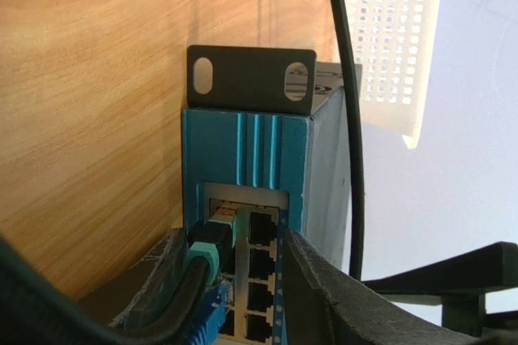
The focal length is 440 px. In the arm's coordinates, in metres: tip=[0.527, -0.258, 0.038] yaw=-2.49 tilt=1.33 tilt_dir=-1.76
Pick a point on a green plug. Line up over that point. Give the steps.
Green plug: at (210, 240)
Where the gripper would land: (233, 241)
Error right in the image ≈ -0.013 m
Error up in the image ≈ 0.003 m
Image right, in the arm's axes = (cos(yaw), sin(yaw)) = (cos(-2.49), sin(-2.49)) = (-0.795, -0.606)
Image up, in the arm's axes = (-sin(yaw), cos(yaw)) = (0.606, -0.795)
Move = error right × image right + error up × image up = -0.013 × (-0.795, -0.606) + 0.003 × (0.606, -0.795) = (0.012, 0.005) m
Target = tip + move = (0.527, -0.258) + (0.012, 0.005) = (0.539, -0.253) m
Distance to move = √(0.012² + 0.005²) = 0.013 m
Lined up to begin with (within 0.02 m)? 0.013 < 0.02, so yes
